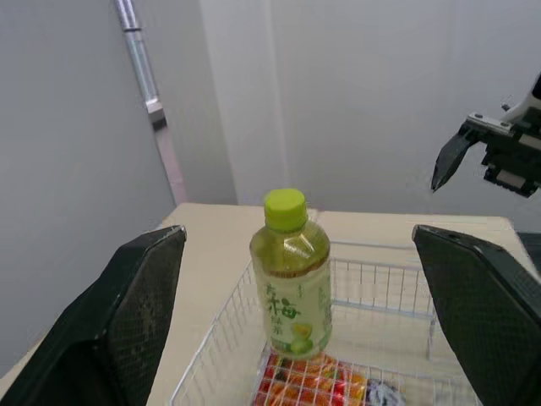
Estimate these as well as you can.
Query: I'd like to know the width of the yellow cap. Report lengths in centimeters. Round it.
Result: 3 cm
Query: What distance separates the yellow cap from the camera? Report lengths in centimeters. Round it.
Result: 23 cm
